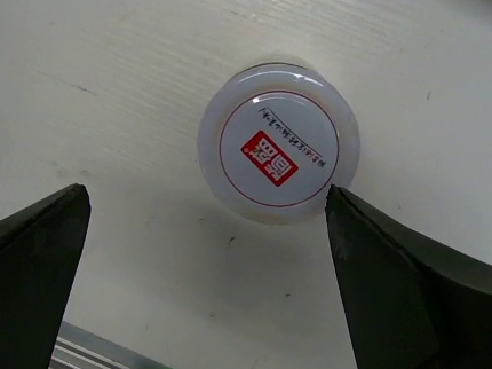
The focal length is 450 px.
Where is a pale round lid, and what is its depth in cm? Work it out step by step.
Location: (277, 139)
Edge pixels: (221, 199), (333, 87)
Size in pixels = sqrt((333 - 221)**2 + (199 - 87)**2) = 158 px
Real size ~ 6.0 cm
Distance from the camera = focal length * real size / size in pixels = 450 * 6.0 / 158 = 17.1 cm
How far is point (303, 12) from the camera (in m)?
0.247
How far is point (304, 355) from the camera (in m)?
0.293
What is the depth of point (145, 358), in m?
0.307
